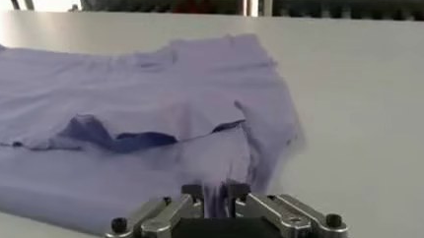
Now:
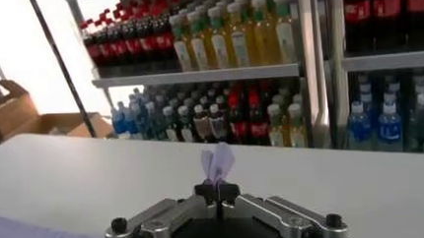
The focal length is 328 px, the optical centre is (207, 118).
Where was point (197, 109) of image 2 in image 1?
hidden
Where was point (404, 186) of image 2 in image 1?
[311, 31]
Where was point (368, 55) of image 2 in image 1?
out of view
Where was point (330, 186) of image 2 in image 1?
[266, 31]
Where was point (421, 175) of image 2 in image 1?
[321, 27]
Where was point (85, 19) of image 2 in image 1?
out of view
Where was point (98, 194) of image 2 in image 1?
[83, 38]
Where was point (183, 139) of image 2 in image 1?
hidden
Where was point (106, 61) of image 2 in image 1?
out of view
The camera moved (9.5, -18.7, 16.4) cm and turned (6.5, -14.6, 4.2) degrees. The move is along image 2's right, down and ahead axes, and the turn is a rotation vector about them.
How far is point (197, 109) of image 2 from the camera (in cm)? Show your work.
In image 1: hidden, so can't triangulate
Depth by eye ≈ 121.5 cm
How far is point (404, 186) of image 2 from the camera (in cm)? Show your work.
In image 1: (311, 31)
Lens distortion: small
Corrected for the turn = (311, 31) rotated by (-6.5, 14.6, -4.2) degrees = (403, 51)
Parallax in y = 51 − 186 = -135 px
Pixels from centre = 51 − 118 = -67 px
Depth = (focal length × move down − pixels from centre × move ahead) ÷ parallax = (328 × (-18.7) − (-67) × 16.4) ÷ (-135) = (-6133.6 − (-1098.8)) ÷ (-135) = -5034.8 ÷ (-135) = 37.3 cm
